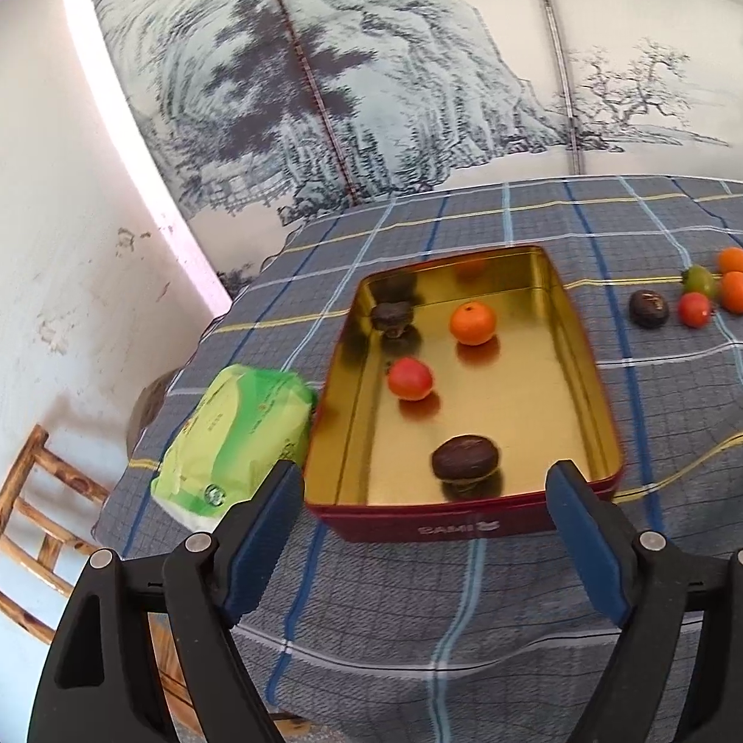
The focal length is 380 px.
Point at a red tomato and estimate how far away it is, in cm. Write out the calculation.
Location: (408, 378)
Edge pixels: (389, 368), (430, 391)
Span in pixels = sqrt((430 - 389)^2 + (391 - 368)^2) = 47 px
True span ≈ 3.4 cm
Distance = focal length * true span / span in pixels = 380 * 3.4 / 47 = 27.5 cm
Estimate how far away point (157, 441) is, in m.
0.334
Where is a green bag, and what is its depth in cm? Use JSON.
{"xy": [249, 423], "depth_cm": 24.0}
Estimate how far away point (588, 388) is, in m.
0.229
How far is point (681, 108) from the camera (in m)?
0.493
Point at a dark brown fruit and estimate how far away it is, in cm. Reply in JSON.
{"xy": [648, 307], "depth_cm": 27.1}
